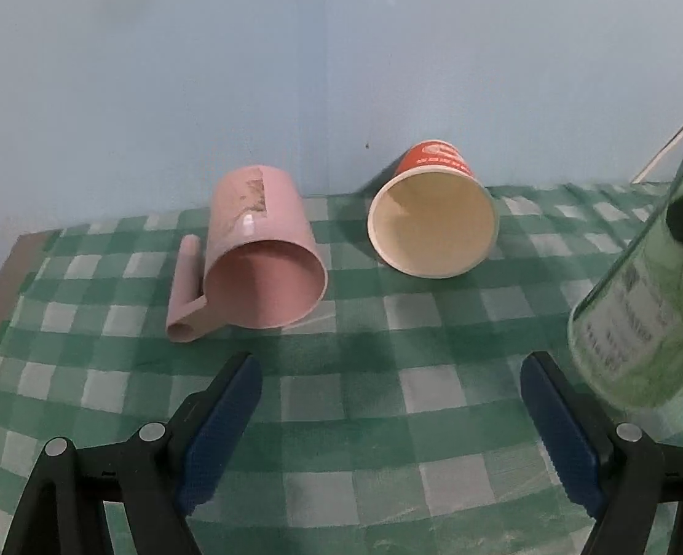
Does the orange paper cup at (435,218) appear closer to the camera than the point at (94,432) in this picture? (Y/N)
N
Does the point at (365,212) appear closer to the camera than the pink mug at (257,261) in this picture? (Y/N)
N
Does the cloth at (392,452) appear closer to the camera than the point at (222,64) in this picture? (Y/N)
Y
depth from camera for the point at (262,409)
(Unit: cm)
about 20.3 centimeters
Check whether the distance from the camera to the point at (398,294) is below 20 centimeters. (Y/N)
N
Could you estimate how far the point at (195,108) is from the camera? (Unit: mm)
about 273 millimeters
